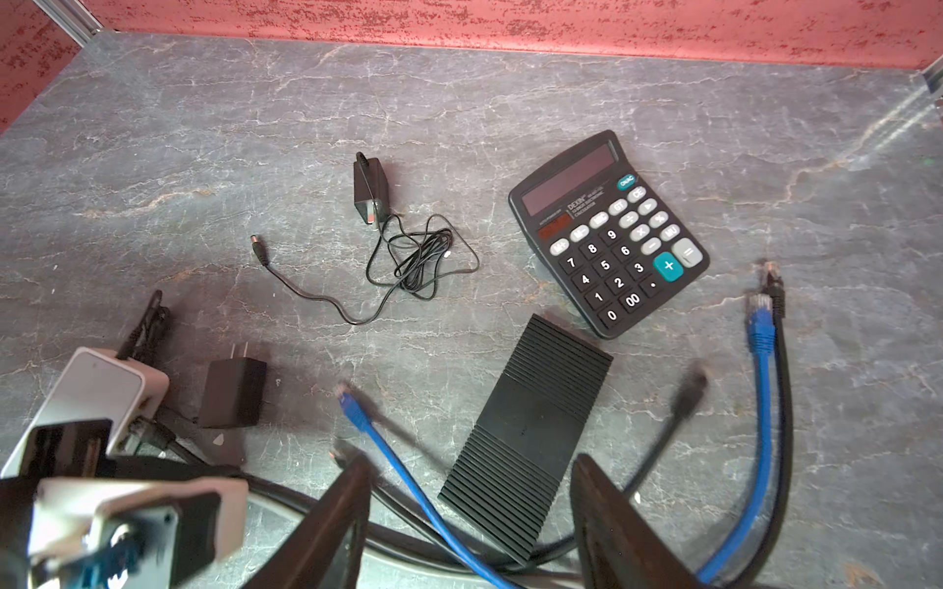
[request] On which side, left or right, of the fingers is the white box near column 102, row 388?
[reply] Left.
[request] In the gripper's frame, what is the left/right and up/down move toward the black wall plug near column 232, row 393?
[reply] Left by 7.1 in, down by 3.9 in.
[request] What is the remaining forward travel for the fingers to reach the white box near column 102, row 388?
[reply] 5.3 in.
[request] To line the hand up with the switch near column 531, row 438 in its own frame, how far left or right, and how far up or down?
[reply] Right by 1.8 in, down by 4.0 in.
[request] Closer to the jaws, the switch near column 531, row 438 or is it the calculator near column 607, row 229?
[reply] The switch.
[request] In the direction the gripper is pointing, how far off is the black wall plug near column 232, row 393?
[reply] 5.4 in.
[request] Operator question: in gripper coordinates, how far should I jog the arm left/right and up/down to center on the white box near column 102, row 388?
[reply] Left by 10.8 in, down by 3.6 in.
